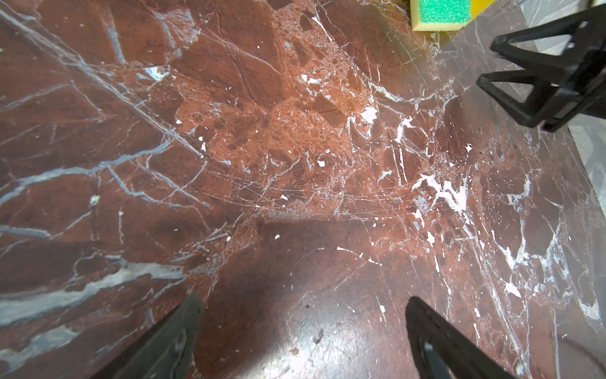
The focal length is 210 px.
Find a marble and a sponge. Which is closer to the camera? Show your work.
Marble: at (274, 157), depth ≈ 15.4 cm
Sponge: at (436, 15), depth ≈ 26.6 cm
Compare the depths: 15.4 < 26.6
Closer: marble
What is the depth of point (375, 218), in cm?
17.9
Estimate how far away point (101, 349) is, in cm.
9.6
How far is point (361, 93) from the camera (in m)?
0.208
